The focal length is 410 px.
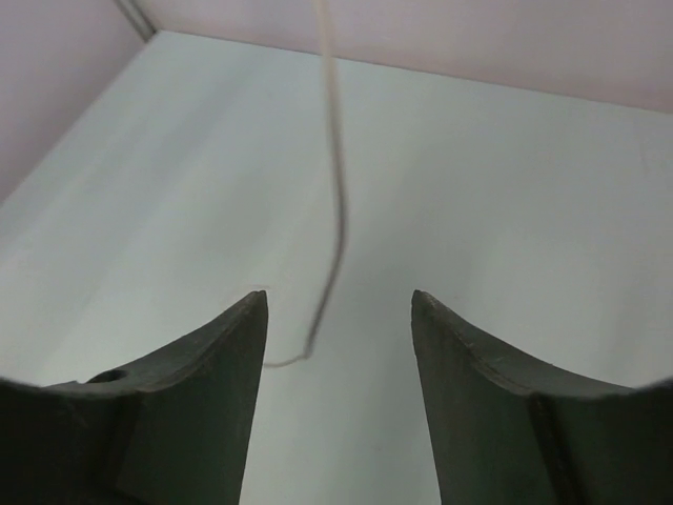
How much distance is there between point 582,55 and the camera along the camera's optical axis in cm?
37.8

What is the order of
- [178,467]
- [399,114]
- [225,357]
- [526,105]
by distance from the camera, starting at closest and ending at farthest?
1. [178,467]
2. [225,357]
3. [526,105]
4. [399,114]

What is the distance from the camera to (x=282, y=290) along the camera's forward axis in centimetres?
38.1

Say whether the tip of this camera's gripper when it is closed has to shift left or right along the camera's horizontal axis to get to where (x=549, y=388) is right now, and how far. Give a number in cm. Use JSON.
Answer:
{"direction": "right", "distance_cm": 3.5}

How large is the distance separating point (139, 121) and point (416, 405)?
0.50 m

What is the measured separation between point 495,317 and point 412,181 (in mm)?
154

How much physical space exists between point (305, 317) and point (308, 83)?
301 mm

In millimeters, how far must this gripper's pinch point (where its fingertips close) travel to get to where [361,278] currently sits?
219

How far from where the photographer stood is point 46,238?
19.35 inches

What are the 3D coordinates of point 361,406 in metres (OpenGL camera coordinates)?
(0.015, -0.117, -0.317)

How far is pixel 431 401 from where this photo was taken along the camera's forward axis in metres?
0.12

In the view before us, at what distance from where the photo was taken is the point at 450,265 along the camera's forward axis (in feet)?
1.16

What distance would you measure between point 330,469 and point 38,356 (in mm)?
326

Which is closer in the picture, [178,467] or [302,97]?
[178,467]

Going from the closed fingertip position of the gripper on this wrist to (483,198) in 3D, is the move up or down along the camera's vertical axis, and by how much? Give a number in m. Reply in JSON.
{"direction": "up", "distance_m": 0.069}

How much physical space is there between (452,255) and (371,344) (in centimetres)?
10.4

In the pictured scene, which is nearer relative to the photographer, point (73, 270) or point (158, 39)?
point (73, 270)

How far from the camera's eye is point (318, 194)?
16.66 inches

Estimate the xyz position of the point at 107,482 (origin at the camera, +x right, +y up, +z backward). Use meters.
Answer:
(-0.032, -0.031, -0.056)

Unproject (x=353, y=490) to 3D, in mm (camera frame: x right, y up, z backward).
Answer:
(9, -168, -292)

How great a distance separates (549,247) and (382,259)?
0.14m

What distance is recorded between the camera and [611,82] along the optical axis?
0.39 m

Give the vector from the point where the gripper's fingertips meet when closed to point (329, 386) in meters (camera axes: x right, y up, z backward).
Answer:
(-0.008, -0.088, -0.181)

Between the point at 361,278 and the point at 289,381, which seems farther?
the point at 361,278

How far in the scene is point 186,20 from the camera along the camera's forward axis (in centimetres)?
61.3

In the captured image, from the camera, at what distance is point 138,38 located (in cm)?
67.4

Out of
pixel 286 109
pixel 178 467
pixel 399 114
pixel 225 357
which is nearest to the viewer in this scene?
pixel 178 467
